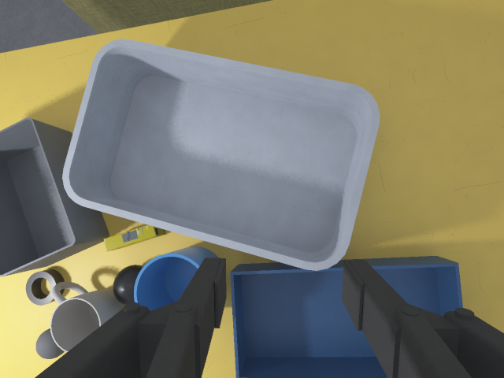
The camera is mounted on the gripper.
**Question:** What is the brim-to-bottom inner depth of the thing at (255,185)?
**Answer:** About 9.5 cm

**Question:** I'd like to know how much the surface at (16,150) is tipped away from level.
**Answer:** About 90 deg

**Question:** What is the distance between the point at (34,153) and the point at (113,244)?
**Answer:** About 21.4 cm

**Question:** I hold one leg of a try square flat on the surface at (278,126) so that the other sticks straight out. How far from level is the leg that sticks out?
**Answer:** About 90 deg

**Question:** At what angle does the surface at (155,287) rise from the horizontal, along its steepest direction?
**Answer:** About 89 deg

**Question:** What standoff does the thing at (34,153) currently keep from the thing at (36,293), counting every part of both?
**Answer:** About 0.5 cm

